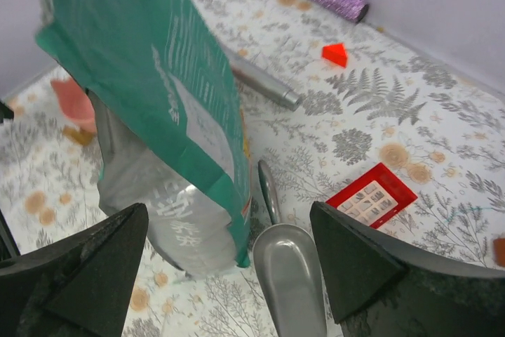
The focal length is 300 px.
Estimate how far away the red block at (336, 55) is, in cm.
50.5
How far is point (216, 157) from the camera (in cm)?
19.5
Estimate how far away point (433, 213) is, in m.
0.399
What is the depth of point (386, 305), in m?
0.079
